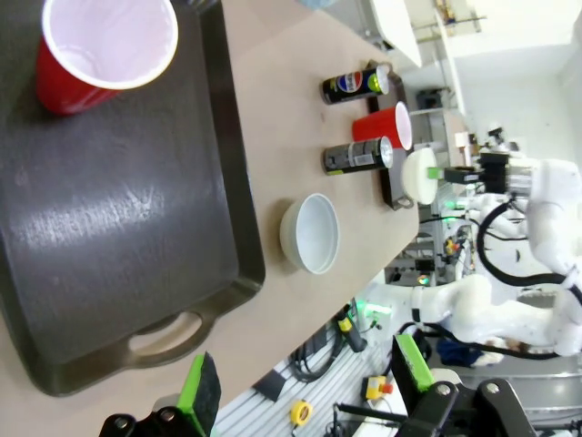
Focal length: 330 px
From the lens, the point at x=362, y=412 is about 70.9 centimetres away.
As the crow flies, the point at x=362, y=412 to the point at x=271, y=403 is 23.3 centimetres.
The point at x=337, y=183 and the point at x=496, y=104 sit about 402.7 centimetres from each other.
The picture puts the point at x=337, y=183 at a depth of 60.0 centimetres.
The camera is separated from the point at x=271, y=403 by 67.2 centimetres.
Looking through the camera, the point at x=346, y=288 is about 61.6 centimetres away.
